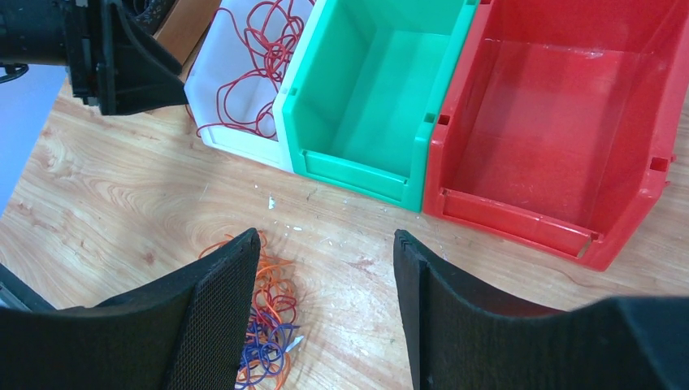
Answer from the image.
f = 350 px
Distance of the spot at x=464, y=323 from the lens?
64 millimetres
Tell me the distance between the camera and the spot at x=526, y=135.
277 millimetres
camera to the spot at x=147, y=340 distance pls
61 millimetres
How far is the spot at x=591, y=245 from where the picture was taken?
209 millimetres
